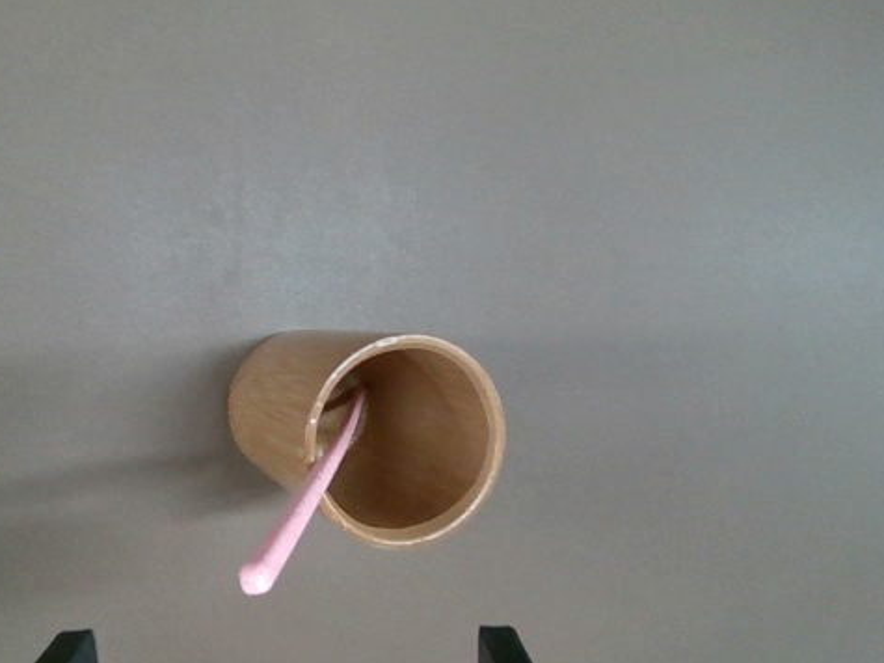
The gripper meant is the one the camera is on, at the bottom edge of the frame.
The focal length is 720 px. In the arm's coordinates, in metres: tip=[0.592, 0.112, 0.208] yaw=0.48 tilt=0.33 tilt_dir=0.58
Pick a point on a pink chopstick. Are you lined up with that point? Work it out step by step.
Pink chopstick: at (259, 576)
Going straight down, the gripper lands at: (177, 474)
Gap right in the image ≈ -0.002 m
Gap up in the image ≈ 0.013 m (as if seen from straight overhead; perspective puts the point's pixel below the landing spot)
Image right, in the arm's axes = (cos(yaw), sin(yaw)) = (cos(0.48), sin(0.48)) = (0.887, 0.462)
Image up, in the arm's axes = (-sin(yaw), cos(yaw)) = (-0.462, 0.887)
Move = gap right × image right + gap up × image up = -0.002 × (0.887, 0.462) + 0.013 × (-0.462, 0.887) = (-0.008, 0.011) m
Goal = tip + move = (0.592, 0.112) + (-0.008, 0.011) = (0.584, 0.123) m
Distance to move = √((-0.008)² + 0.011²) = 0.014 m
Lined up (within 0.02 m)? 0.014 < 0.02, so yes
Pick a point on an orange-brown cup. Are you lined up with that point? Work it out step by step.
Orange-brown cup: at (419, 470)
Going straight down, the gripper lands at: (177, 474)
Gap right in the image ≈ 0.096 m
Gap up in the image ≈ 0.009 m
Image right, in the arm's axes = (cos(yaw), sin(yaw)) = (cos(0.48), sin(0.48)) = (0.887, 0.462)
Image up, in the arm's axes = (-sin(yaw), cos(yaw)) = (-0.462, 0.887)
Move = gap right × image right + gap up × image up = 0.096 × (0.887, 0.462) + 0.009 × (-0.462, 0.887) = (0.081, 0.052) m
Goal = tip + move = (0.592, 0.112) + (0.081, 0.052) = (0.673, 0.164) m
Distance to move = √(0.081² + 0.052²) = 0.096 m
Lined up (within 0.02 m)? 0.096 ≥ 0.02, so no
